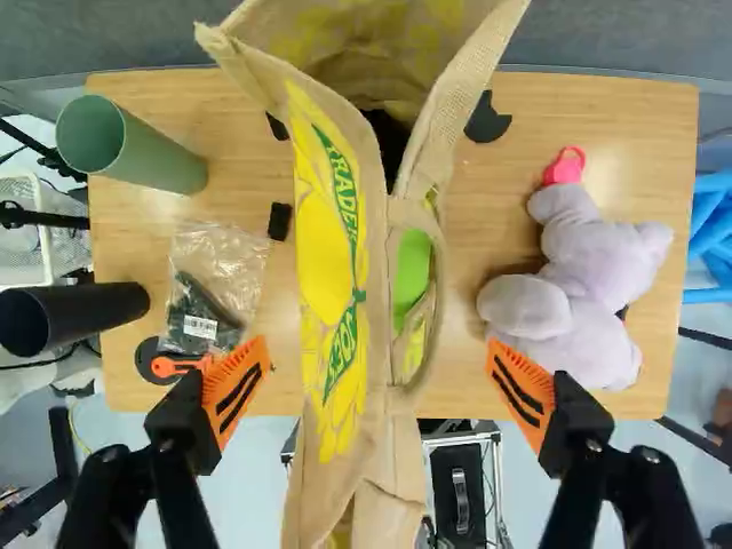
[request] If the plastic packet located at x=217, y=260 is to end up where the green cup is now, must it go right or left in the camera view?
[reply] left
[request] Which way in the image should the green cup be dragged so it ends up nearer the plush rabbit, right or left?
[reply] right
[request] If objects in the photo were listed from top to bottom, which of the plush rabbit or the green cup would come earlier?
[reply] the green cup
[request] If something were placed exactly halfway between the plush rabbit and the plastic packet located at x=217, y=260, would it appear to the right of the plush rabbit?
[reply] no
[request] Is the claim 'the plastic packet located at x=217, y=260 is nearer the camera than the plush rabbit' false?
[reply] yes
